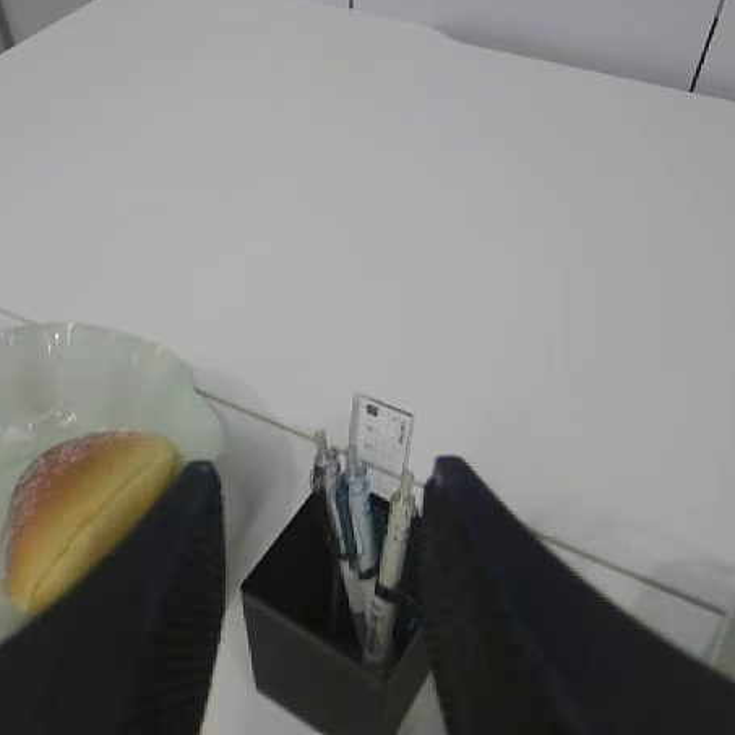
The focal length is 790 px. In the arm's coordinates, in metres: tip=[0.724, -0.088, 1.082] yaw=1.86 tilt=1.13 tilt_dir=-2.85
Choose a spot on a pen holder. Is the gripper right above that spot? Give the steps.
Pen holder: at (331, 646)
Going straight down, the gripper lands: below the picture
Gap right in the picture ≈ 0.006 m
Gap up in the picture ≈ 0.048 m
Picture right, in the arm's axes = (cos(yaw), sin(yaw)) = (cos(1.86), sin(1.86)) = (-0.285, 0.958)
Picture up, in the arm's axes = (-sin(yaw), cos(yaw)) = (-0.958, -0.285)
Move = gap right × picture right + gap up × picture up = 0.006 × (-0.285, 0.958) + 0.048 × (-0.958, -0.285) = (-0.048, -0.008) m
Goal = tip + move = (0.724, -0.088) + (-0.048, -0.008) = (0.676, -0.096) m
Length of the move = √((-0.048)² + (-0.008)²) = 0.049 m
Lined up (within 0.02 m)? 0.049 ≥ 0.02, so no
